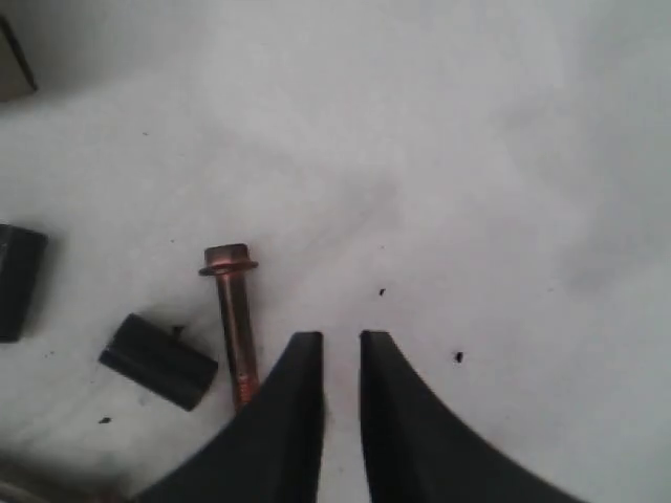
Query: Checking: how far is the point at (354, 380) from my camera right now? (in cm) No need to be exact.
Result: 19
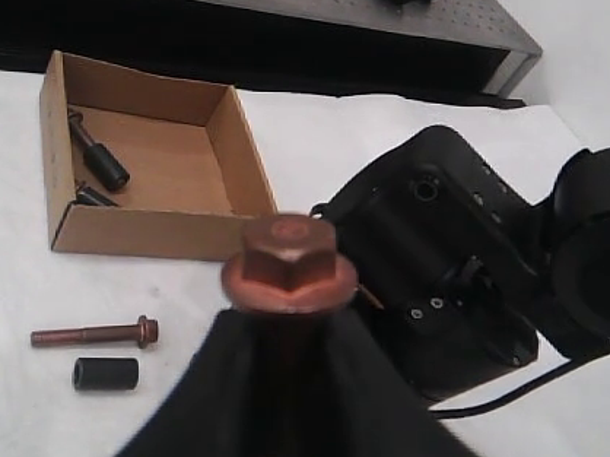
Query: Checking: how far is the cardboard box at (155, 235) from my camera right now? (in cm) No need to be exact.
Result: 48
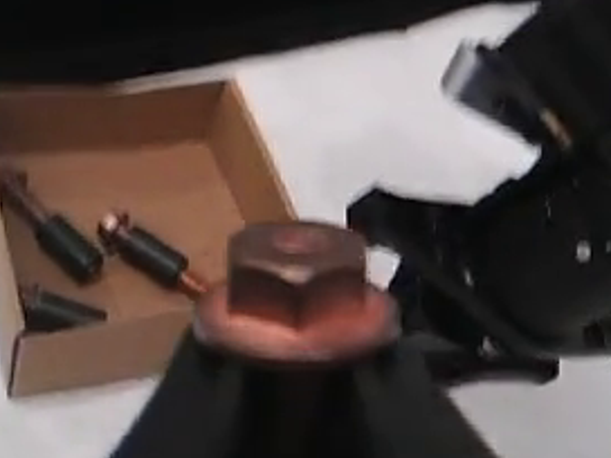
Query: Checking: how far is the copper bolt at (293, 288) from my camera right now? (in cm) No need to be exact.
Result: 10
